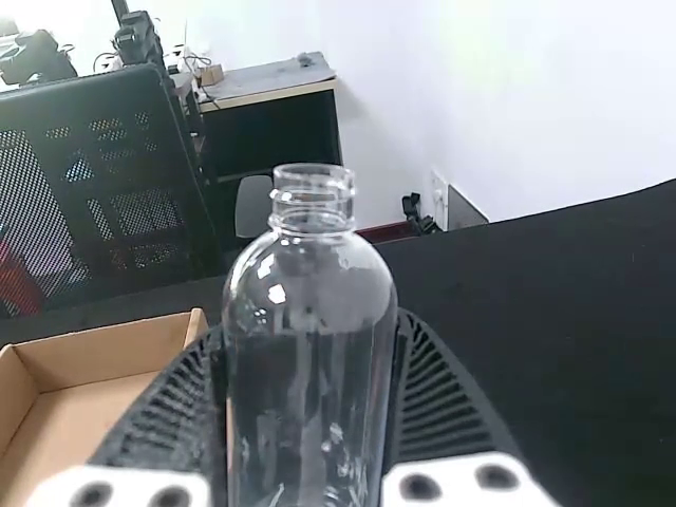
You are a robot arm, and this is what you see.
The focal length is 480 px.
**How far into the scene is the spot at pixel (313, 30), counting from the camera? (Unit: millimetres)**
1562 mm.

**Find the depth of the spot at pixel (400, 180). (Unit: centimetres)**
178.2 cm.

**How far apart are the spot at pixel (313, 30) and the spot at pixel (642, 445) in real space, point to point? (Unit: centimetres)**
155.5 cm.

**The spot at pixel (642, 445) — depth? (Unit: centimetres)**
25.9 cm.

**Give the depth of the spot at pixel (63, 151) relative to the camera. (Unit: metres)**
0.587 m.

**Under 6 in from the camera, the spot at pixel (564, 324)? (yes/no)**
No.

